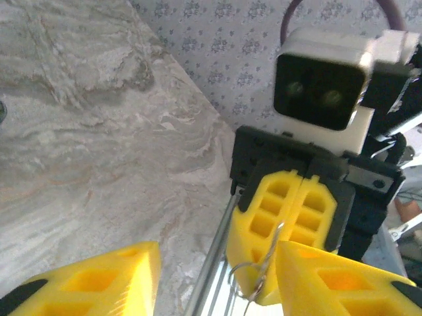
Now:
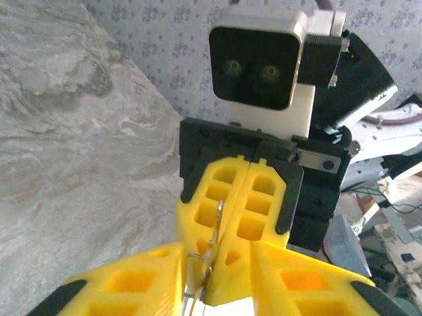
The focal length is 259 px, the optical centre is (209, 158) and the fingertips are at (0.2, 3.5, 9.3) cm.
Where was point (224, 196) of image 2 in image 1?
[278, 209]
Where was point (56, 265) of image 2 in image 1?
[103, 249]
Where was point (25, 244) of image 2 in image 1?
[78, 227]
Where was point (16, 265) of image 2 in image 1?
[71, 246]
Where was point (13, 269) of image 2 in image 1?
[69, 249]
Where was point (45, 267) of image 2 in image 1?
[94, 250]
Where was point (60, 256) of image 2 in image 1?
[107, 241]
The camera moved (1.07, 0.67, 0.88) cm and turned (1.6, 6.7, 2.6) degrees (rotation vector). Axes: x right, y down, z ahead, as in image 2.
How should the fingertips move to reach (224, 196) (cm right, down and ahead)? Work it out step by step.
Same point in image 1: (278, 209)
Lens distortion: small
With the camera's turn undone = (278, 209) rotated by (-1.6, -6.7, -2.6) degrees = (249, 213)
Disparity in x = 249 - 224 = 25 px
Pixels from centre = 249 - 209 = 40 px
Depth = (focal length × move right - pixels from centre × move ahead) / disparity = (259 × 1.07 - 40 × 0.88) / 25 = (277.13 - 35.2) / 25 = 241.93 / 25 = 9.7 cm
Right of the camera = (x - centre x) × depth / focal length = (224 - 209) × 9.7 / 259 = 0.6 cm
Down from the camera = (y - centre y) × depth / focal length = (196 - 158) × 9.7 / 259 = 1.4 cm
From the fingertips = (right, down, depth) - fingertips = (0.6, 1.4, 9.7) - (0.2, 3.5, 9.3) = (0.4, -2.1, 0.4) cm
If I closed now, would that point be between the fingertips? maybe
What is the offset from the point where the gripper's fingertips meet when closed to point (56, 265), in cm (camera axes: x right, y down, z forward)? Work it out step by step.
Same point in image 1: (103, 249)
Lens distortion: small, but the shift is too small to rely on once the turn is undone
Depth ≈ 28.0 cm
Right of the camera ≈ -16.8 cm
Down from the camera ≈ 11.8 cm
From the fingertips = (right, down, depth) - fingertips = (-16.8, 11.8, 28.0) - (0.2, 3.5, 9.3) = (-17.0, 8.3, 18.7) cm
If I closed now, would that point be between the fingertips? no
